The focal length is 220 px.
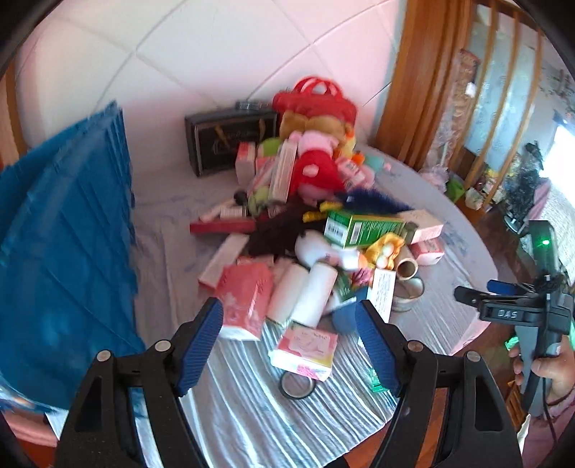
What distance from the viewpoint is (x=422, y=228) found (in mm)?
417

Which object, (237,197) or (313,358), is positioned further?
(237,197)

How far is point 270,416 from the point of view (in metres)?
0.252

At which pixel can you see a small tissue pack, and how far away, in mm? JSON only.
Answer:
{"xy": [306, 347], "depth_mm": 281}

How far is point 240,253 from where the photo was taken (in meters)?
0.430

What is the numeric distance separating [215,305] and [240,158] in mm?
525

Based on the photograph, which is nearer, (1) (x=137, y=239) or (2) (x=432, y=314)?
(2) (x=432, y=314)

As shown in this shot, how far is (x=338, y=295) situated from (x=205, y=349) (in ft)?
0.990

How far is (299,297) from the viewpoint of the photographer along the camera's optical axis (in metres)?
0.340

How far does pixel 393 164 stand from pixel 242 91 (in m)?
0.684

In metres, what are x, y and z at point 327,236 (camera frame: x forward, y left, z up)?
(0.370, -0.069, 0.010)

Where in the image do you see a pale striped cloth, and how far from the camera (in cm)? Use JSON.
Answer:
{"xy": [252, 414], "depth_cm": 25.0}

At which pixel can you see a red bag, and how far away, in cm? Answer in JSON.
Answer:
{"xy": [316, 99], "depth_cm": 60.8}

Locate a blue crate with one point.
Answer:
(65, 252)

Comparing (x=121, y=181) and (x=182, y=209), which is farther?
(x=182, y=209)

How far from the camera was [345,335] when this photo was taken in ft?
1.157

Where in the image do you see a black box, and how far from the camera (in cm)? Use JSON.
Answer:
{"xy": [230, 140], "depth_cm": 59.1}

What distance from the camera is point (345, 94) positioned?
0.782 metres

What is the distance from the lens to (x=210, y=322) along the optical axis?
0.315 ft

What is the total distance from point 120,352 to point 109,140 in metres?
0.327

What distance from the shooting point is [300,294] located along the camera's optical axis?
0.343m

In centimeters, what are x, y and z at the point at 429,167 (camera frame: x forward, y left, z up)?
(110.4, -88.6, 46.6)

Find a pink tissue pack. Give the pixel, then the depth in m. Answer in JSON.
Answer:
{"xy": [244, 302], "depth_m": 0.299}
